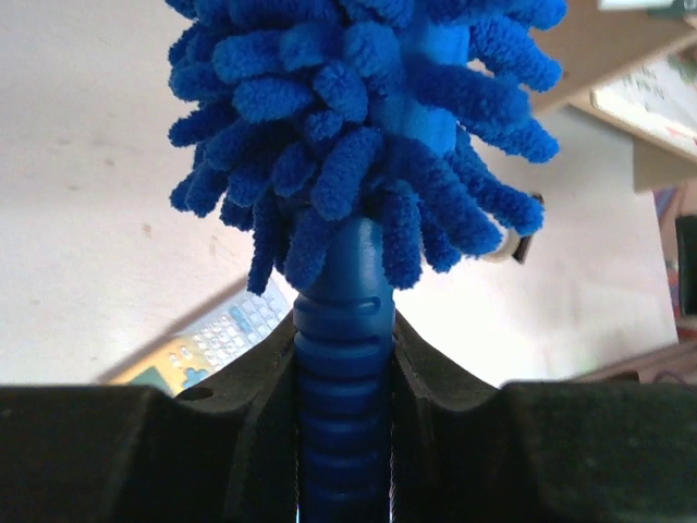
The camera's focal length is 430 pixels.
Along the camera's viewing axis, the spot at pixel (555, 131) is 619 mm out.
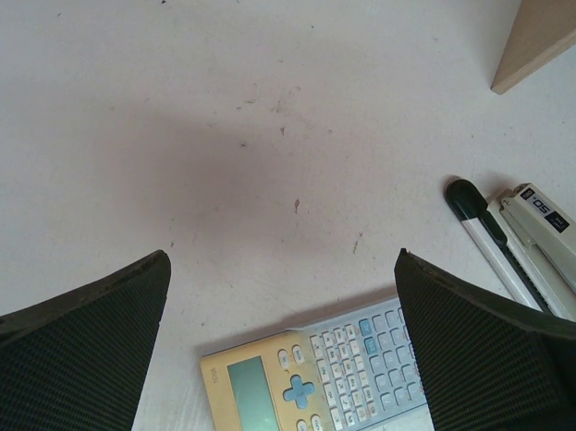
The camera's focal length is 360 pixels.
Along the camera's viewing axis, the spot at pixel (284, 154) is 290 mm out.
